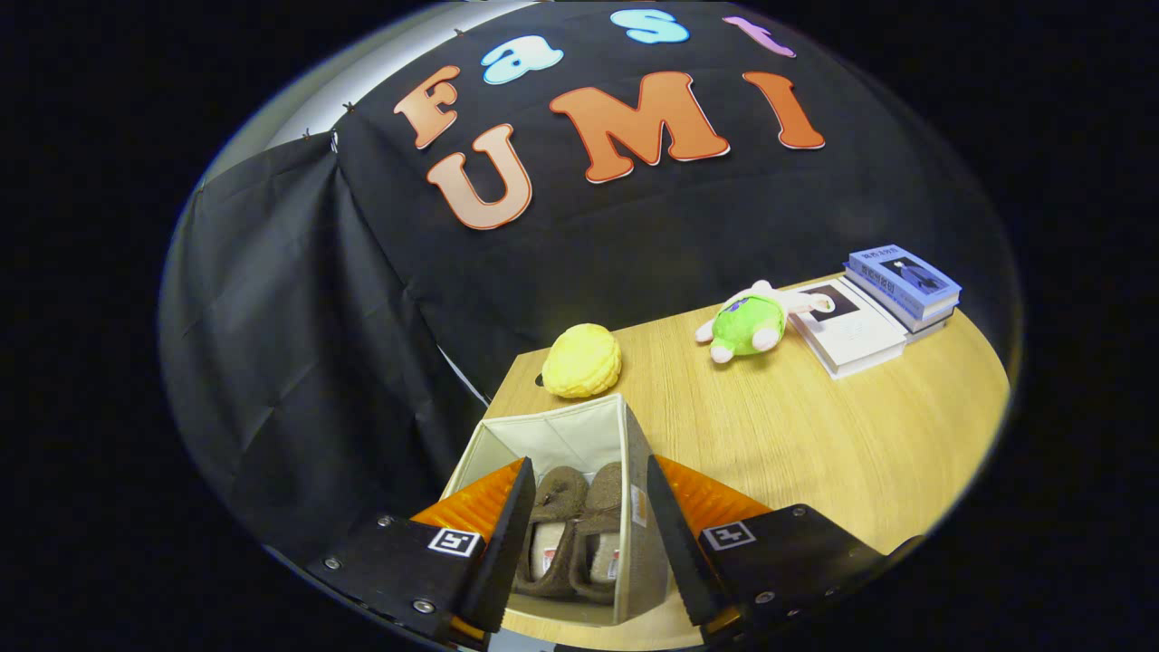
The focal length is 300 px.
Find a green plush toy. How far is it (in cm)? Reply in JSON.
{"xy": [742, 331], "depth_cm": 40.0}
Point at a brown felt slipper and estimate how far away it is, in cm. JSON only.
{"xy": [565, 485], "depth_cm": 31.3}
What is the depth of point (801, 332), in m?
0.42
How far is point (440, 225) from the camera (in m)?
0.71
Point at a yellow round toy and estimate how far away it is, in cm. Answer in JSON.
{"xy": [581, 365], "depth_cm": 49.5}
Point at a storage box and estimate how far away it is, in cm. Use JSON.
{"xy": [585, 436], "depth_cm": 30.5}
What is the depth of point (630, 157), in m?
0.54
